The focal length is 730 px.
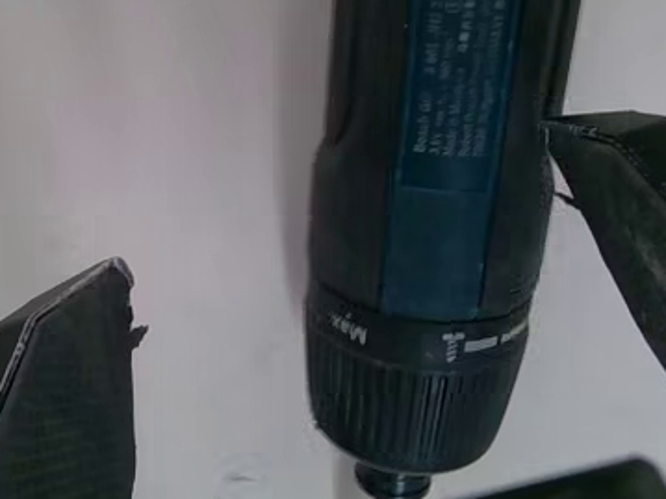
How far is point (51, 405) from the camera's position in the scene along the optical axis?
3.10 inches

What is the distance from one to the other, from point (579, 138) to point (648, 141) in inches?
0.49

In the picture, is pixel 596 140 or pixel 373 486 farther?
pixel 373 486

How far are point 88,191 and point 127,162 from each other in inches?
0.45

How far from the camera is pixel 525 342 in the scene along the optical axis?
0.432 feet

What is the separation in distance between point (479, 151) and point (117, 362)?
0.191ft

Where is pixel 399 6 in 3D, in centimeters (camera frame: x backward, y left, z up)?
(-10.0, -0.9, 3.4)

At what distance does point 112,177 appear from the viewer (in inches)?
5.67

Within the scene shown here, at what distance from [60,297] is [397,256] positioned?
0.05 metres

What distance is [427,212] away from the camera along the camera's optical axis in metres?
0.11

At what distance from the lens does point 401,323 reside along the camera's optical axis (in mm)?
117

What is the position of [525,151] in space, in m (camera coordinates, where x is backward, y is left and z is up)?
(-0.109, -0.028, 0.015)

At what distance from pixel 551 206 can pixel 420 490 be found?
0.06 metres

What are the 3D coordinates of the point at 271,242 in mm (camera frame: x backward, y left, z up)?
(-146, 12, 2)

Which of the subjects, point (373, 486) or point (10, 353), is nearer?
point (10, 353)

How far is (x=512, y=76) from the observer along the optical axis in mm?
101

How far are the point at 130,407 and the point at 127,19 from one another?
72mm

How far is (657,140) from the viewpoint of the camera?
8.3 centimetres

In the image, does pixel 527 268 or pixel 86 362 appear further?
pixel 527 268

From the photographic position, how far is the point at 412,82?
0.336 feet

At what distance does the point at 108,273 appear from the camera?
105mm
